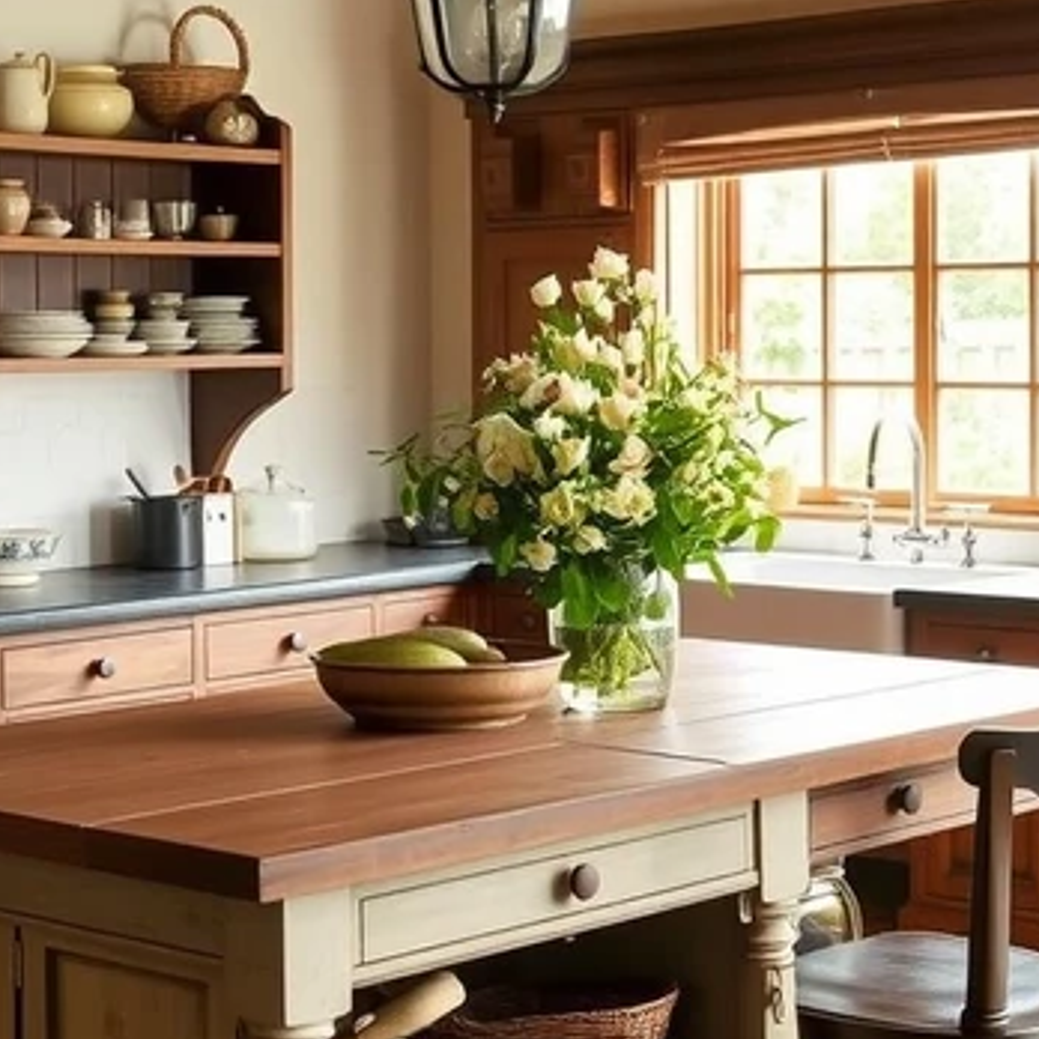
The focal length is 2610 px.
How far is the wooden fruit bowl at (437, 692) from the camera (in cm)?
359.6
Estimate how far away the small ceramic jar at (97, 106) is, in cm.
641.8
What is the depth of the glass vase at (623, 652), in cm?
374.8
